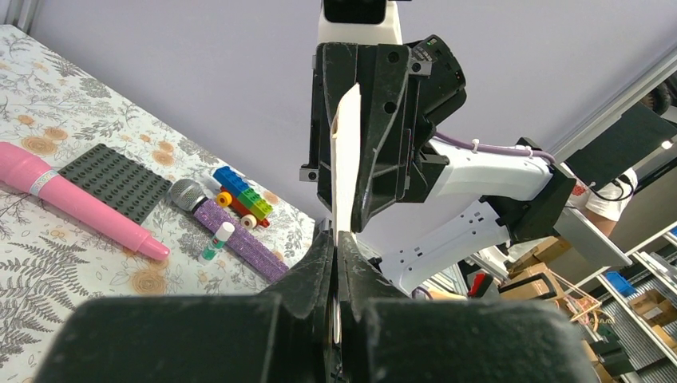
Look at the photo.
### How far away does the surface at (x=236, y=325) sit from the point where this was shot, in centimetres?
3.2 centimetres

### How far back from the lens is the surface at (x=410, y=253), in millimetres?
549 millimetres

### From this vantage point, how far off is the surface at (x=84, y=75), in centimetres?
66.2 centimetres

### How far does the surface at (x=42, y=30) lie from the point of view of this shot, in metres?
0.666 metres

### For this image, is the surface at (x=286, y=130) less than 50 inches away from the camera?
yep

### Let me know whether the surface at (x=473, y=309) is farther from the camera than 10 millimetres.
yep

